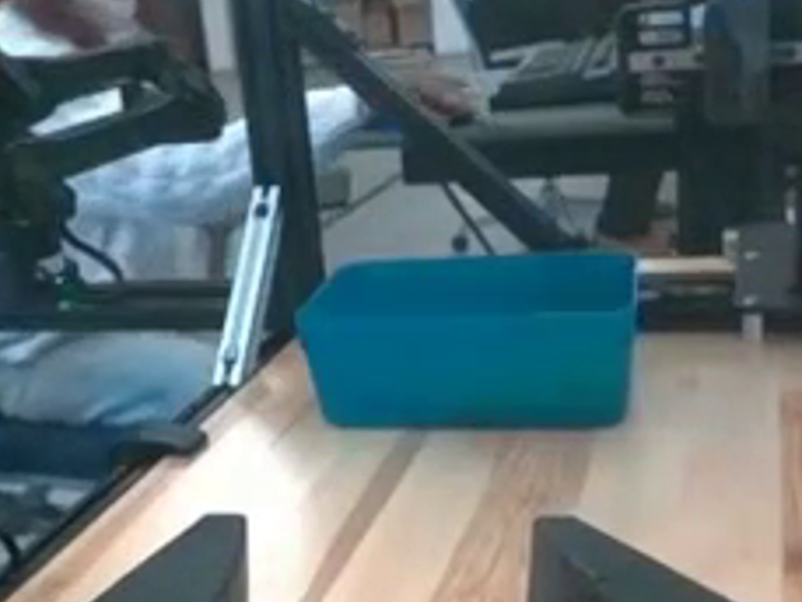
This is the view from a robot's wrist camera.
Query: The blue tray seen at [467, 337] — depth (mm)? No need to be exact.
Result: About 605 millimeters.
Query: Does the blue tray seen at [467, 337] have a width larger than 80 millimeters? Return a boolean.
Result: True
